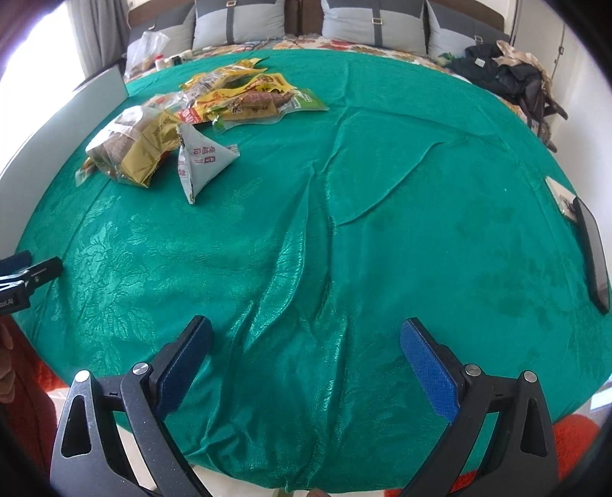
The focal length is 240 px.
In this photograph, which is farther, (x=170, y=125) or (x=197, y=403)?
(x=170, y=125)

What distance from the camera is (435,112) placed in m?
0.236

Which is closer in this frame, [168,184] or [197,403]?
[197,403]

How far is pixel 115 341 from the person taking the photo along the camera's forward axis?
0.340 ft

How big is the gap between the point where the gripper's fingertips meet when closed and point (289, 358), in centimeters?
2.9

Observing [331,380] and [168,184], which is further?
[168,184]

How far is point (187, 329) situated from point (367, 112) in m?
0.259

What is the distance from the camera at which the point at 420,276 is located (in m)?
0.124

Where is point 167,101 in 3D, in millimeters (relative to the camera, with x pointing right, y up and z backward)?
(-185, 208, -234)

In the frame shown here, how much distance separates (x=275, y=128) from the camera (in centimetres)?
20.1

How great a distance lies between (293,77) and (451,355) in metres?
0.381

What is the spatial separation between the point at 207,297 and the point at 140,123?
15.8 centimetres

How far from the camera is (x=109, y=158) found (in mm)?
143

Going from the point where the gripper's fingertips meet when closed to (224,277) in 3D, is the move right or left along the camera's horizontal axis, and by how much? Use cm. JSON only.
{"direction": "left", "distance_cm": 4.5}

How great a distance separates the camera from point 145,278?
0.412ft

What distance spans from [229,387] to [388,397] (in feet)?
0.252

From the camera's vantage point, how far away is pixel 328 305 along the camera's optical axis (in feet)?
0.386

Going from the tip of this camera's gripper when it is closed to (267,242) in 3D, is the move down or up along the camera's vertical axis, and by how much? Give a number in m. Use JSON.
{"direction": "up", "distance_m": 0.043}

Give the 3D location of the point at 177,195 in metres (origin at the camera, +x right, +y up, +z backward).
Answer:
(-0.097, 0.044, -0.160)

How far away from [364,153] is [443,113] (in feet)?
0.609

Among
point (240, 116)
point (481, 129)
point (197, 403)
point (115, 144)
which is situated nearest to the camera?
point (197, 403)

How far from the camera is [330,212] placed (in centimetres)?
14.7

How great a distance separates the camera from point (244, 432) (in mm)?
85

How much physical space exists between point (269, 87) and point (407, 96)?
19.3cm

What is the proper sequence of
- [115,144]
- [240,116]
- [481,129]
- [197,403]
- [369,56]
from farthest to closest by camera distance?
[369,56], [481,129], [240,116], [115,144], [197,403]

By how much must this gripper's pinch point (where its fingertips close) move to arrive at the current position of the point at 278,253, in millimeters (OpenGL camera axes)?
(-15, 36, -4)

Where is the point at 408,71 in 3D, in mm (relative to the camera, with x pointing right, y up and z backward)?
(217, 371, -340)
